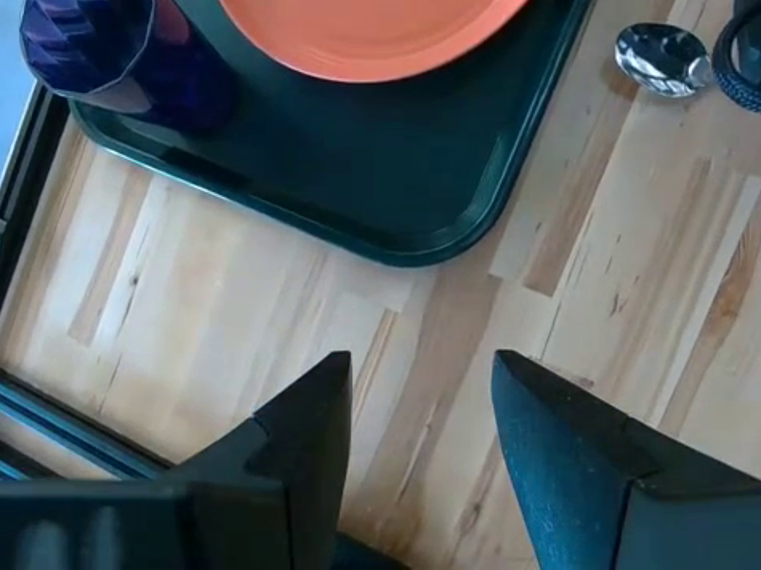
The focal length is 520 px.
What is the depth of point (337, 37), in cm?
36.4
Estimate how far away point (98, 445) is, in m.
0.389
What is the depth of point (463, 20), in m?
0.343
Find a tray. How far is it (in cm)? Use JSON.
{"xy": [375, 164], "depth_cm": 36.4}
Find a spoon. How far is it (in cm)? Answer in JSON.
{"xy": [660, 52], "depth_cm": 30.9}
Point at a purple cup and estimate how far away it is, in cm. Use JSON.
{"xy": [116, 50], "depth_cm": 28.9}
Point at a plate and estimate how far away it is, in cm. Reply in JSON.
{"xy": [358, 39], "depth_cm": 36.2}
